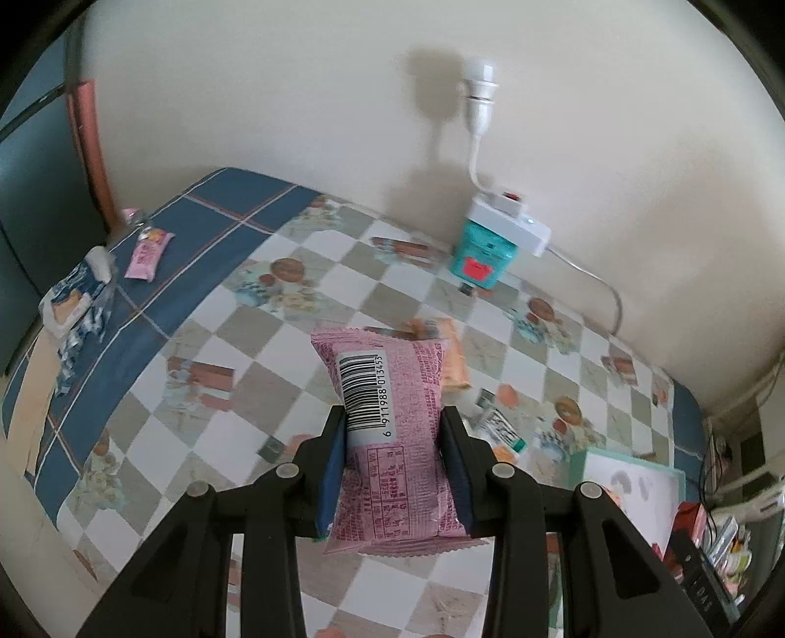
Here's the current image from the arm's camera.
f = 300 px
To get to the white barcode label in this view, which way must the pink snack pack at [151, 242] slide, left or right?

right

Is the pink snack pack closer to the camera than the white barcode label? Answer closer if so, farther if not.

farther

The white barcode label remains still. In the picture, must the pink snack pack travel down or up to get to it?

down

Does the white barcode label stay within the width that fits between gripper fingers opened to 3 centimetres?

Yes

